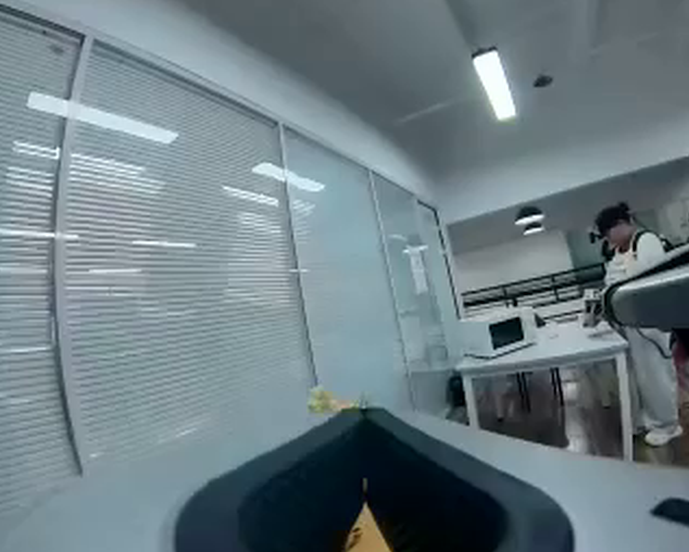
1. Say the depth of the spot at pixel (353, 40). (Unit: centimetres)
The camera is 238.3 cm from the spot at pixel (353, 40).
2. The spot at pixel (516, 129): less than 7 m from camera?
Yes.
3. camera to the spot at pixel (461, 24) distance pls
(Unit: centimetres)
243.4 cm or so.
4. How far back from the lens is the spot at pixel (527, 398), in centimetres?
I'd estimate 264.8 cm.
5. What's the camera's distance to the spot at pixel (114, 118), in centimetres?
Approximately 97.8 cm.
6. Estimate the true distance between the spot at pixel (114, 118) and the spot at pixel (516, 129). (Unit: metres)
My estimate is 4.363 m.
